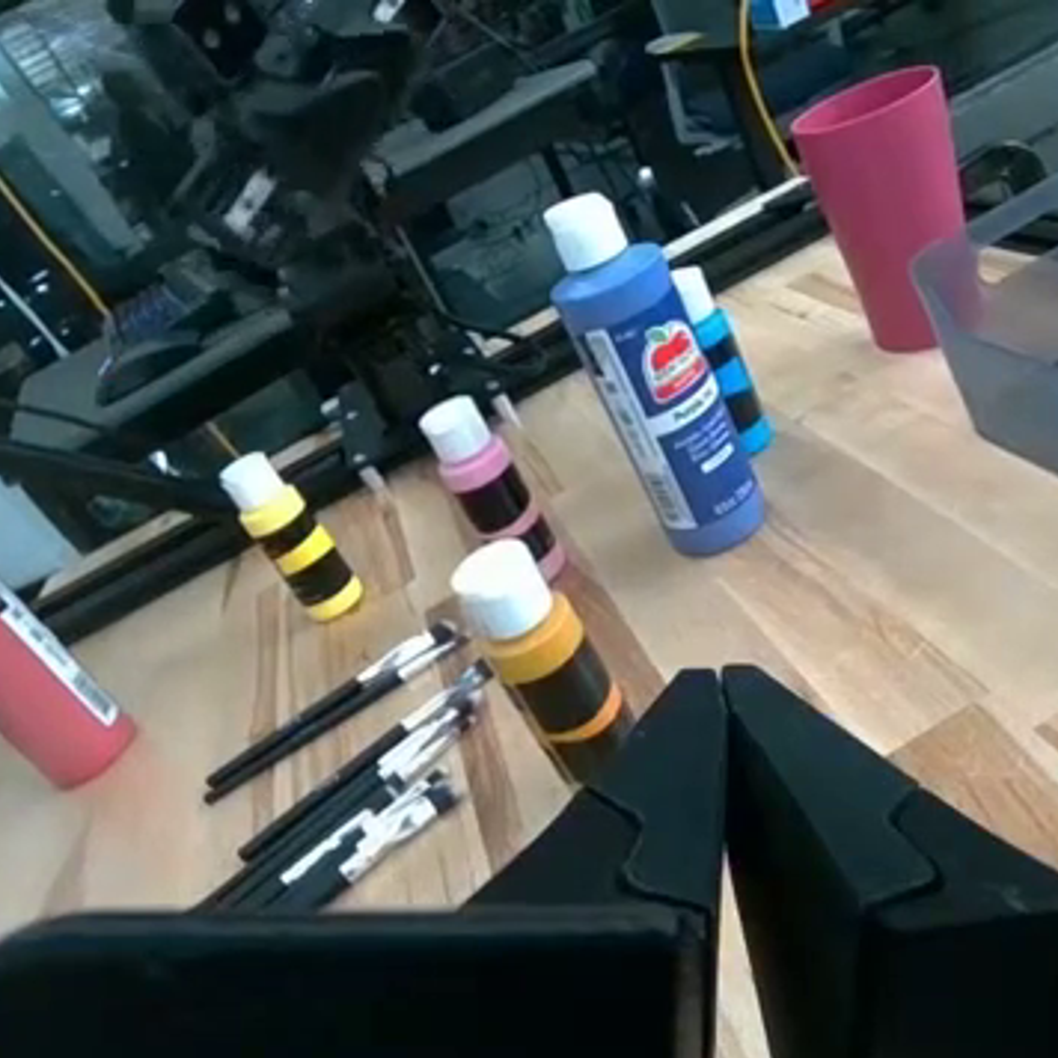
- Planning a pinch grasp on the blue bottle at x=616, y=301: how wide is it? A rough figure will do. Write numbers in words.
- Five centimetres
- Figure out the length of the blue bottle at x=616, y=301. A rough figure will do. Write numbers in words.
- Seventeen centimetres
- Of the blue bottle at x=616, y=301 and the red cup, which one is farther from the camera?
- The red cup
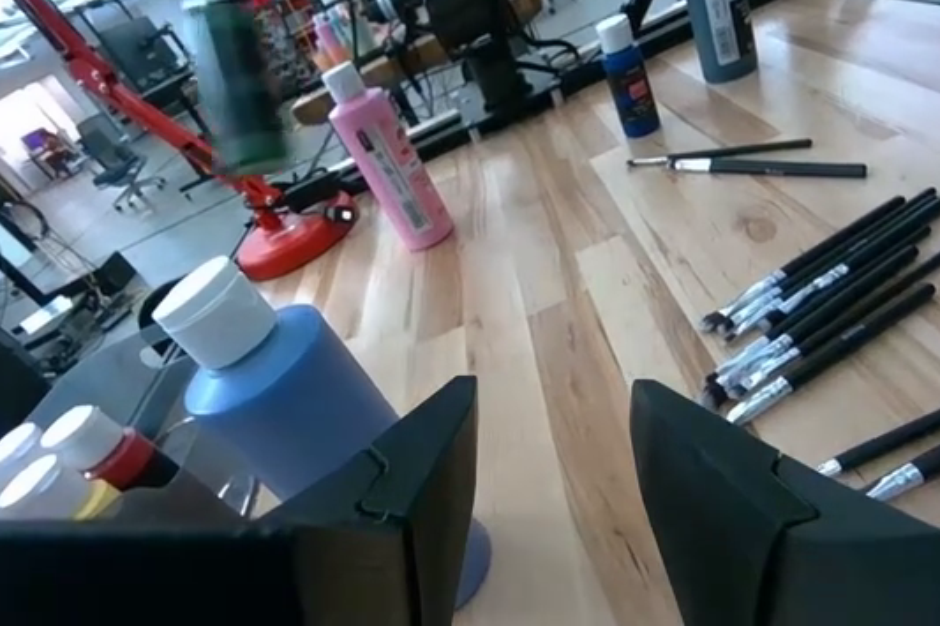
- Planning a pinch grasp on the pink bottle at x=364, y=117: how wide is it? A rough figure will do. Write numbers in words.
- Five centimetres
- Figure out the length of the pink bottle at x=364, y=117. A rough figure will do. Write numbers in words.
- Sixteen centimetres
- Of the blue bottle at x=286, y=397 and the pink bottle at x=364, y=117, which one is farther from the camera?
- The pink bottle
